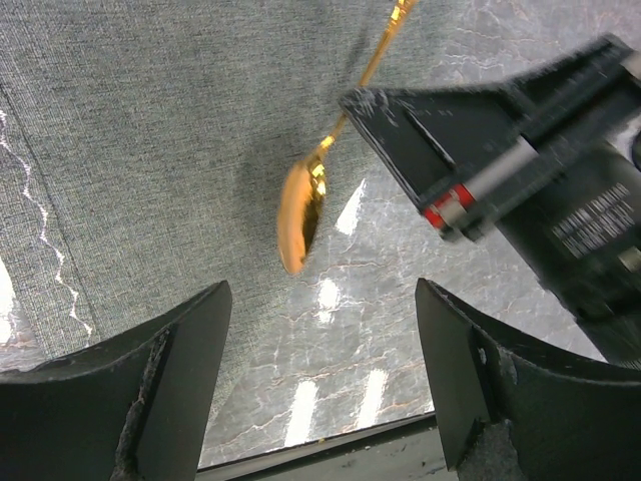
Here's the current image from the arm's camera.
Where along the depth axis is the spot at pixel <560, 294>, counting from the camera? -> 16.5 cm
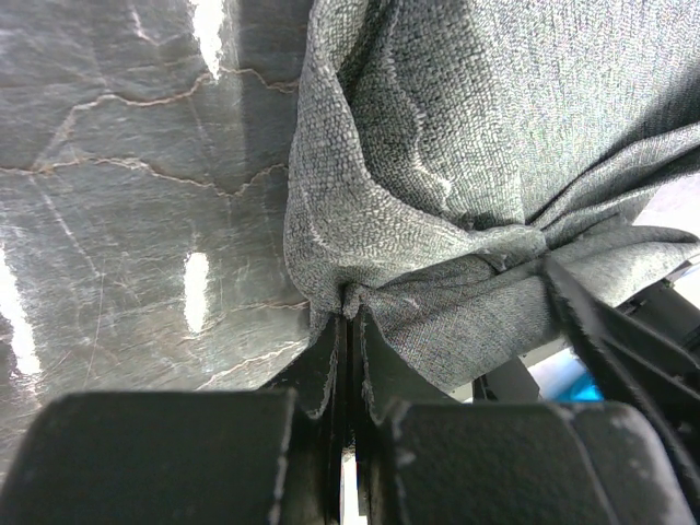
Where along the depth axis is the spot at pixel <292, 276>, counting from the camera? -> 12.7 cm
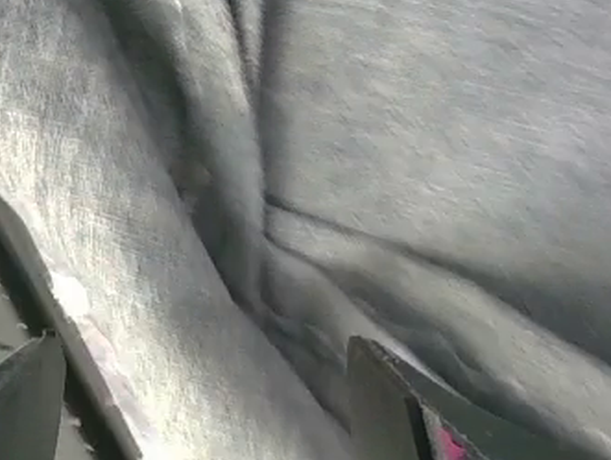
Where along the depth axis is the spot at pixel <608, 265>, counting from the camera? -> 17.5 cm
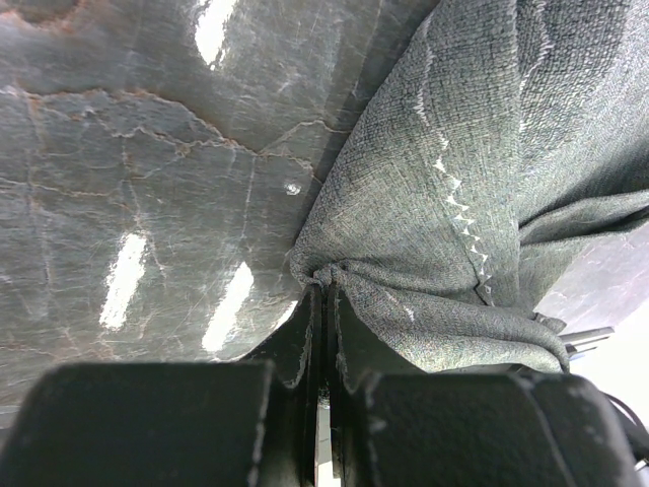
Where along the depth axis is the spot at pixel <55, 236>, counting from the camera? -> 9.8 cm
